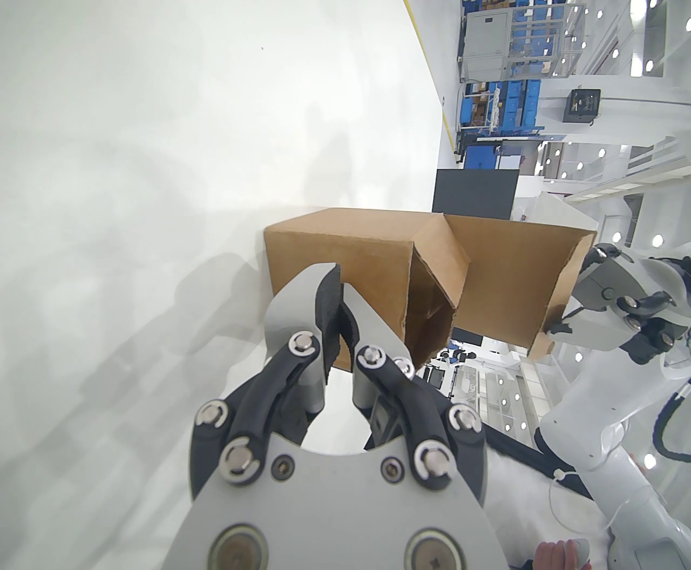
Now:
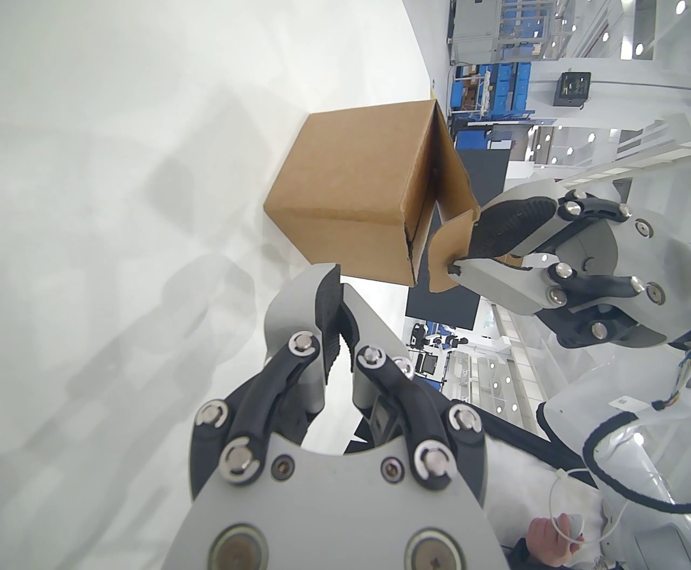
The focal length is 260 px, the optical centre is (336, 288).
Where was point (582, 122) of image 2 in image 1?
[592, 138]
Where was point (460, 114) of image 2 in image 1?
[470, 129]
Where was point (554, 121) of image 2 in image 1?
[564, 137]
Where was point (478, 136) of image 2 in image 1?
[487, 151]
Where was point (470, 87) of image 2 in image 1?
[479, 103]
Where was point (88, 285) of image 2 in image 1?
[175, 315]
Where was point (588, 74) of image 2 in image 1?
[598, 91]
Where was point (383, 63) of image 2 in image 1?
[399, 103]
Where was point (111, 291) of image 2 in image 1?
[190, 318]
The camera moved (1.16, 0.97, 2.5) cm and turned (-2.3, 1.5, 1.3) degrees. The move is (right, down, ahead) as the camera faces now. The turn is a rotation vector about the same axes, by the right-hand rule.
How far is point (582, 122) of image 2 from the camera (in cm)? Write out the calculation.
Same point in image 1: (592, 138)
Lens distortion: too large to triangulate
Depth by eye ≈ 559.2 cm
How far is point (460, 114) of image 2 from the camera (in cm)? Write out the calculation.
Same point in image 1: (470, 129)
Lens distortion: too large to triangulate
Depth by eye ≈ 592.8 cm
